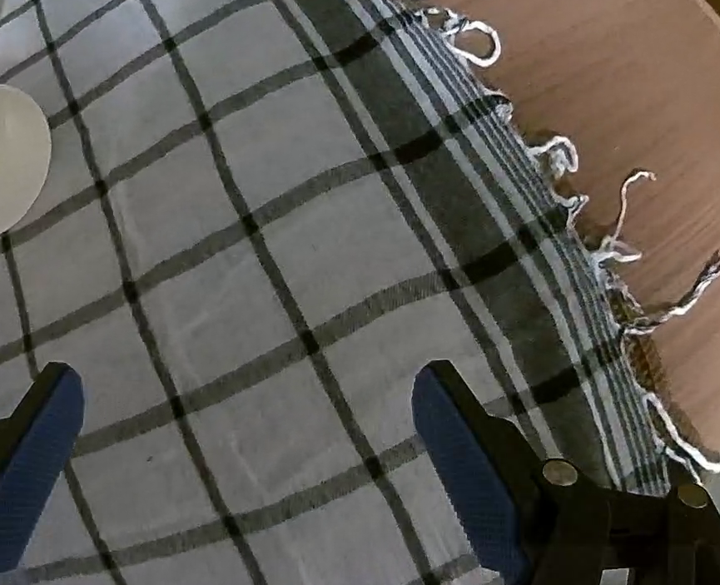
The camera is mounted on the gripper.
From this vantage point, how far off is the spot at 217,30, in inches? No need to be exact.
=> 9 in, roughly.
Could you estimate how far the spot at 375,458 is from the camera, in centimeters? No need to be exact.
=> Roughly 19 cm.
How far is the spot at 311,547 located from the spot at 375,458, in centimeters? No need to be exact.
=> About 4 cm, straight-line.
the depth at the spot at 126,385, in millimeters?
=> I'd say 194 mm.
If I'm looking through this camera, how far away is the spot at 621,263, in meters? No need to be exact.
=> I'd say 0.20 m.
